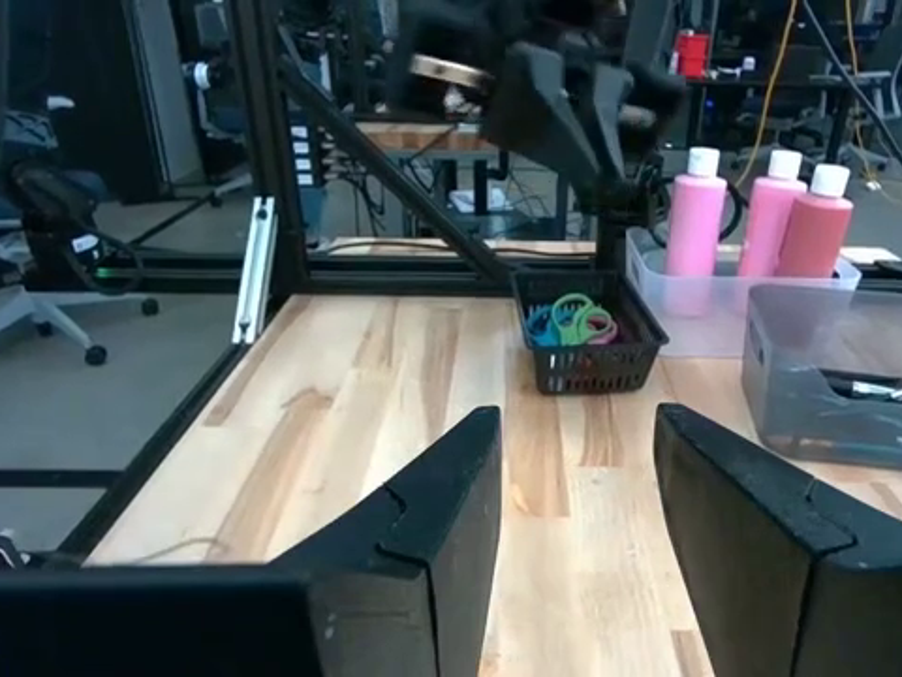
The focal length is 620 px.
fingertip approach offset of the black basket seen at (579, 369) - 35.0 cm
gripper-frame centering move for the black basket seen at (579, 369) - right 2.6 cm / down 13.8 cm
